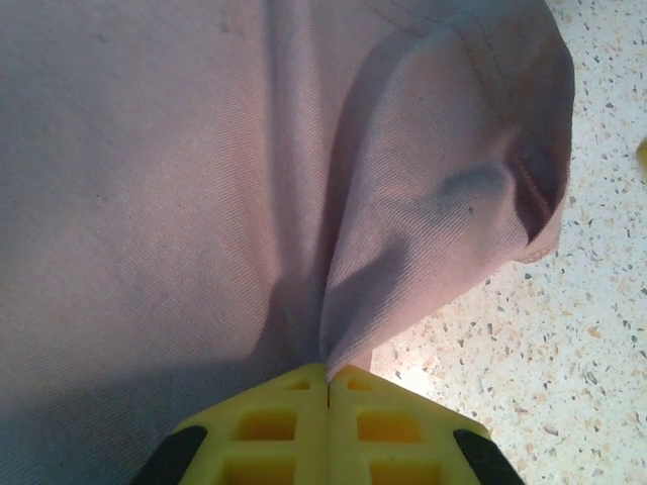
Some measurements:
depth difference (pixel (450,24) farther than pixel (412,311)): 0.035 m
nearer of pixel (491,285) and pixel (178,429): pixel (178,429)
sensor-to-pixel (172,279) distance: 0.102 m
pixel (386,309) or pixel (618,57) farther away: pixel (618,57)
